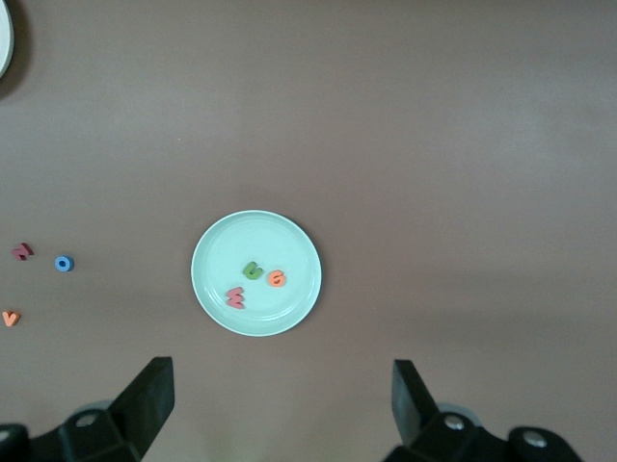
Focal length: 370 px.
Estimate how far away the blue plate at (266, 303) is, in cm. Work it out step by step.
Real span ~ 19.9 cm
Opposite edges: (210, 227), (302, 319)
Apparent span = sqrt((302 - 210)**2 + (319 - 227)**2) = 130 px
Distance = focal length * real span / apparent span = 370 * 19.9 / 130 = 56.6 cm
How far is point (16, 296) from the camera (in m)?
0.618
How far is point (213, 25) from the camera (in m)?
0.536
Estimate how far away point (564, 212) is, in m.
0.557
